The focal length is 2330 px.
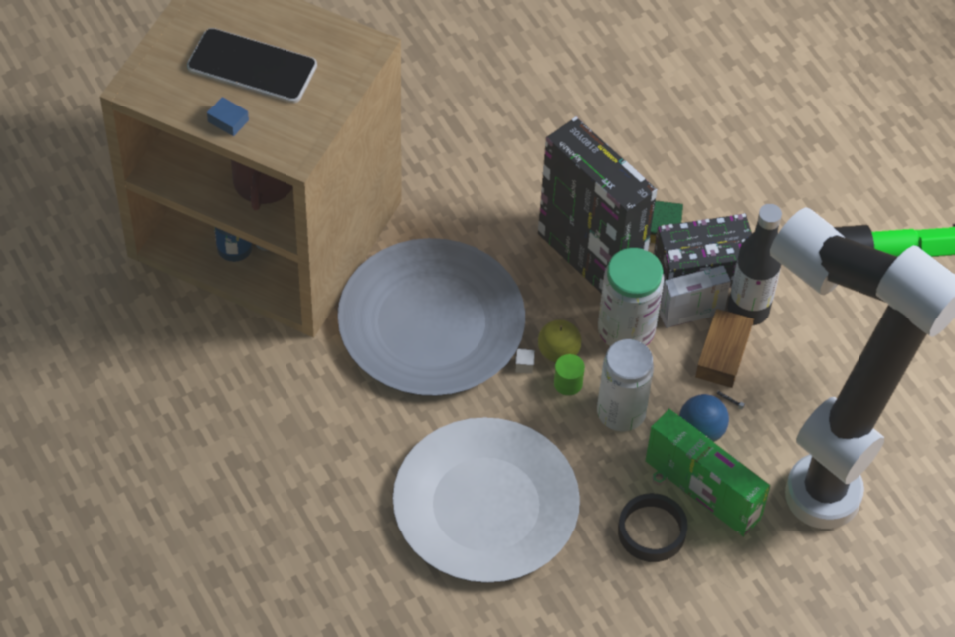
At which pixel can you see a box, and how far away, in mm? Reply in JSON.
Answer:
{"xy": [693, 297], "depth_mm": 3230}

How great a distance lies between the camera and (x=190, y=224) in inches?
131.18

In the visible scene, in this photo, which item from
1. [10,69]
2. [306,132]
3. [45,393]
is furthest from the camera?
[10,69]

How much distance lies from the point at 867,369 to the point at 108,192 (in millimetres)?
1151

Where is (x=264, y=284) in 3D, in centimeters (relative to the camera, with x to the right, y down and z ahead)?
(-30.0, -4.8, 328.0)

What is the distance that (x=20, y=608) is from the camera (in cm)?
301.6

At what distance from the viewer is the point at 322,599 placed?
303.5 cm

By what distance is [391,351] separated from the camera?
3.240 meters

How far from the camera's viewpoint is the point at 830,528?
10.190 ft

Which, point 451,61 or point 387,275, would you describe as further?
point 451,61

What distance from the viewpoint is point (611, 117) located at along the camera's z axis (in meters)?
3.480

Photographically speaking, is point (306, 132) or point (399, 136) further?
point (399, 136)

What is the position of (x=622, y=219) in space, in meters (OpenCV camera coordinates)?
(0.194, -0.133, 3.129)

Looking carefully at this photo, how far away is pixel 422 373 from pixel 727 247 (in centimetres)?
46.5

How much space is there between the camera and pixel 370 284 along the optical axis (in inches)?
129.55

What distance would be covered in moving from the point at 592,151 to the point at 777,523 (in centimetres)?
55.7

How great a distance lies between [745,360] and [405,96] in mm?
665

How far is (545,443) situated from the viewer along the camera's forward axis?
3.149 m
